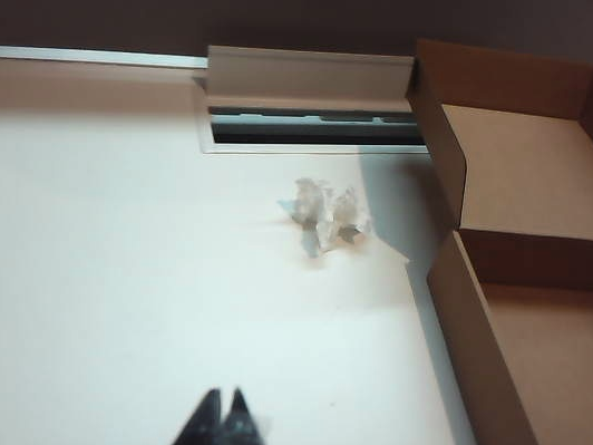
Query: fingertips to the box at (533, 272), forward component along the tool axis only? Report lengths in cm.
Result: about 28.7 cm
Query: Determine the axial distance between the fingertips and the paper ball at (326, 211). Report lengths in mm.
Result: about 324 mm
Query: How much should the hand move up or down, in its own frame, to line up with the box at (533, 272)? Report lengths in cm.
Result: down 17.8 cm
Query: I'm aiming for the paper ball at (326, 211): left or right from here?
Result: right
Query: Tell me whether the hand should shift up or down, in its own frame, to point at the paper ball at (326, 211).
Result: down
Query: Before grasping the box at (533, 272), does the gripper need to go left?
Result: no
